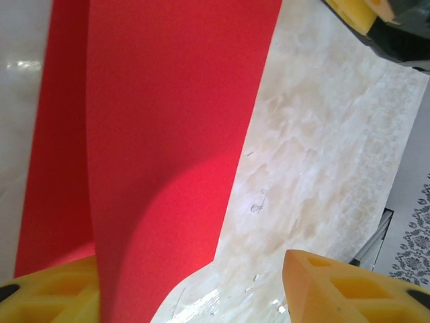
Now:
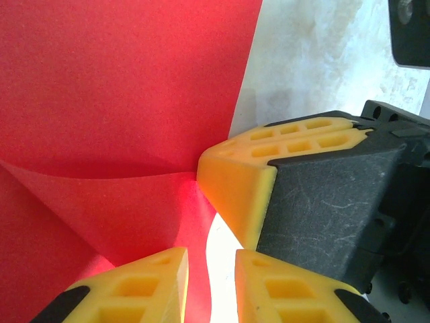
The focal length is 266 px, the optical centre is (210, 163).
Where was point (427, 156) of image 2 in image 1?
out of view
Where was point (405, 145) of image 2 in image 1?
out of view
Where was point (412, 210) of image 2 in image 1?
out of view
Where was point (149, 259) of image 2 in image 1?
on the gripper
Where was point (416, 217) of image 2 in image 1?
out of view
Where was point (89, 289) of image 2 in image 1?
on the gripper
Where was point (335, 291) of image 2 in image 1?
on the gripper
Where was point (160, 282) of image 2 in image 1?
on the gripper
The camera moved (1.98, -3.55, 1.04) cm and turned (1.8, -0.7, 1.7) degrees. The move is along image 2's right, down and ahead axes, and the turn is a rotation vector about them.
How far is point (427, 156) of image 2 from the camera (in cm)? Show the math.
In image 1: out of view, so can't triangulate
Estimated depth ≈ 7.7 cm
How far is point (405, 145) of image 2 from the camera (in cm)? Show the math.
In image 1: out of view, so can't triangulate
Estimated depth ≈ 7.5 cm
